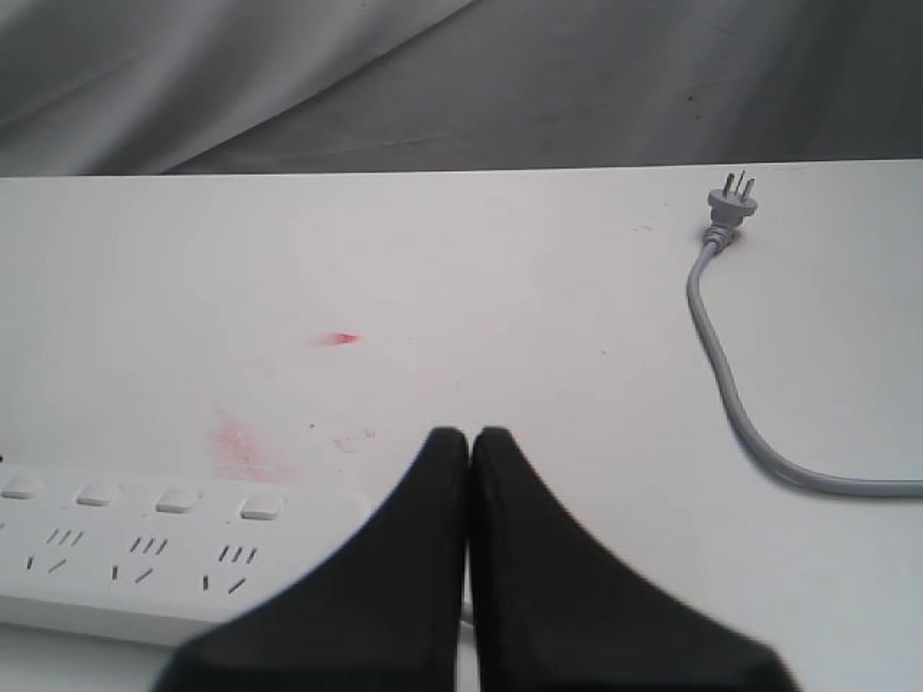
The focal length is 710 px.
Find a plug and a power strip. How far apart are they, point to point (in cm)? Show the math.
Plug: at (731, 205), depth ≈ 50.7 cm
Power strip: at (152, 561), depth ≈ 30.4 cm
Difference across the image ≈ 37.1 cm
Depth difference = 50.7 − 30.4 = 20.3 cm
Distance = √(difference across the image² + depth difference²) = √(37.1² + 20.3²) = 42.3 cm
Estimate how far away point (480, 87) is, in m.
1.18
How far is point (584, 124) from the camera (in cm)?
119.1
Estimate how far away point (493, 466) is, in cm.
10.1
